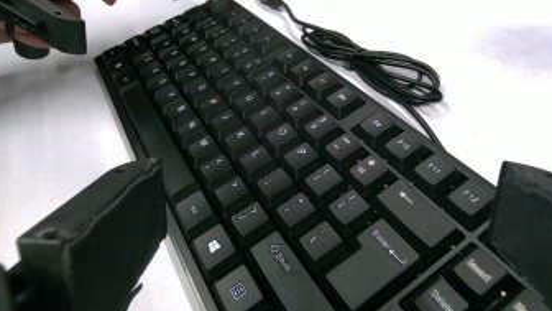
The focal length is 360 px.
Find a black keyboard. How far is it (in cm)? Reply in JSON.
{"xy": [331, 221], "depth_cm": 15.6}
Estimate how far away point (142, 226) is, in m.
0.077
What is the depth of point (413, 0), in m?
0.295
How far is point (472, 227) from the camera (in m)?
0.141
